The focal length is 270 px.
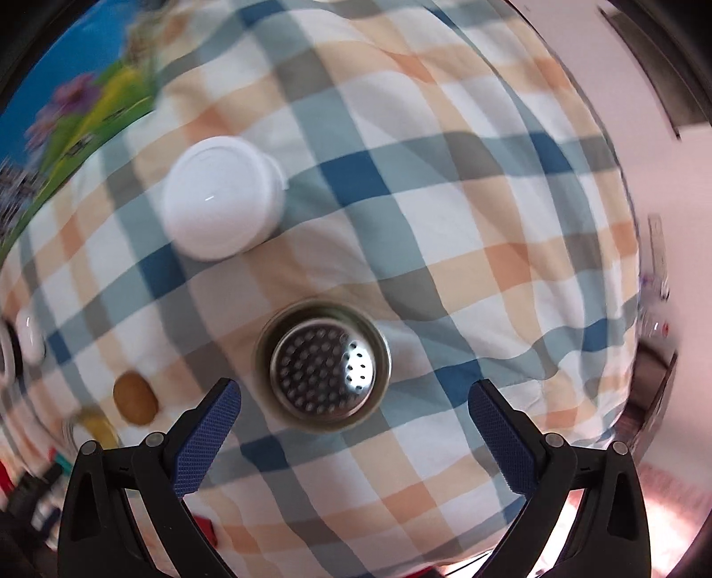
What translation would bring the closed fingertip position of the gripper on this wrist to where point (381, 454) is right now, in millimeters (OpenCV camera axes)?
(14, 50, 7)

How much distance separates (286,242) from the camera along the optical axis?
0.420ft

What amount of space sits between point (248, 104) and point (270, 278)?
0.302 ft

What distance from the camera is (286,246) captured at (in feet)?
0.421

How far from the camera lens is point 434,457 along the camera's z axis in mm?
137

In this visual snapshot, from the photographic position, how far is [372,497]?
0.439 feet

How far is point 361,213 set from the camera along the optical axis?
123 mm

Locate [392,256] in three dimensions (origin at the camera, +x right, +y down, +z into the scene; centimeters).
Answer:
(1.8, -2.0, 12.5)

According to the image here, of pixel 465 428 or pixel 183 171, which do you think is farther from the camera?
pixel 465 428

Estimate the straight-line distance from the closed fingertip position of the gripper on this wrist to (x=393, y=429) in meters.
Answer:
0.040

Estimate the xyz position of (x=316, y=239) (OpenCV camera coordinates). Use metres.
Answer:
(-0.018, -0.028, 0.126)

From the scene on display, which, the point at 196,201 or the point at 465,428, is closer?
the point at 196,201

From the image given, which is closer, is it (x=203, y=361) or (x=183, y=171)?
(x=183, y=171)

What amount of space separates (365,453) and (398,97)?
7.49 inches

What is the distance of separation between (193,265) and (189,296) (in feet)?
0.055

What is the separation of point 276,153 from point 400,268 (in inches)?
3.29

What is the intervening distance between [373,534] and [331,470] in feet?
0.200

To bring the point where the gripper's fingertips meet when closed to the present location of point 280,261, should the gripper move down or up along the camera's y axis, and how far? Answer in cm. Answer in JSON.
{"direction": "up", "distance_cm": 5.5}

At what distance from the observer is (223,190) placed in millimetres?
117

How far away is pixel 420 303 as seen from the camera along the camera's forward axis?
0.128m

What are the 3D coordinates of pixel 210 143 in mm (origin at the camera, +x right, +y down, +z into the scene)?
(-72, -79, 108)

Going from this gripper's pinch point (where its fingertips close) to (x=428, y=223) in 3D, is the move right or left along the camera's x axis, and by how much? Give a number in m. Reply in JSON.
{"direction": "right", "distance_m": 0.035}

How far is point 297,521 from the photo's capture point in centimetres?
13.4

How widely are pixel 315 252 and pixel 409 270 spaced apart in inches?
1.76

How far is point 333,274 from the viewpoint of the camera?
13.0 cm
